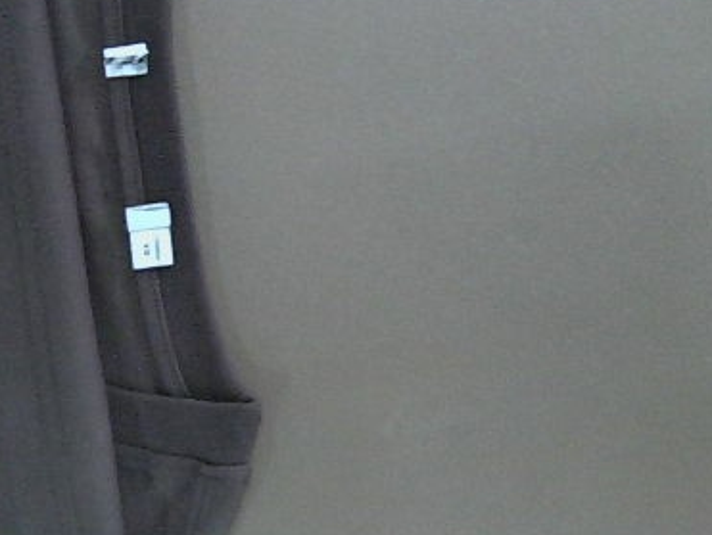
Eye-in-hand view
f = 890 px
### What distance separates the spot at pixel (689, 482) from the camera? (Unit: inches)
10.1 in or so.

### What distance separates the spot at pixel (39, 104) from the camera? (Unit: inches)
10.2 in or so.

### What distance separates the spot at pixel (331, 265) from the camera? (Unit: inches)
10.2 in or so.

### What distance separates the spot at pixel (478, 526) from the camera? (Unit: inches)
10.2 in or so.

